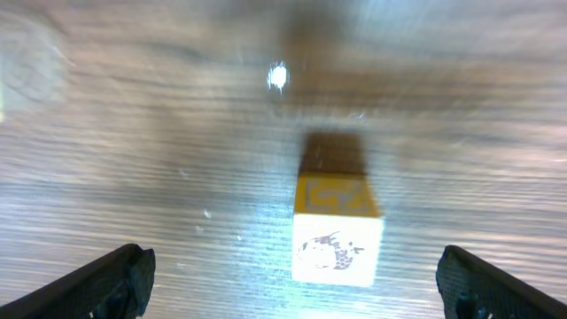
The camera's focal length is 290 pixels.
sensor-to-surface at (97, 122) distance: 0.127 m.
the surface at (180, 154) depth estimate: 0.129 m.
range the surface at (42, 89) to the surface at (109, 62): 0.034 m.
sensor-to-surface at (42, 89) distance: 0.121 m.
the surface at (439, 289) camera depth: 0.094 m.
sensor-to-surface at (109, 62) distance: 0.115 m.
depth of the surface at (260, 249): 0.146 m.
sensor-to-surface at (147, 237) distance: 0.150 m.
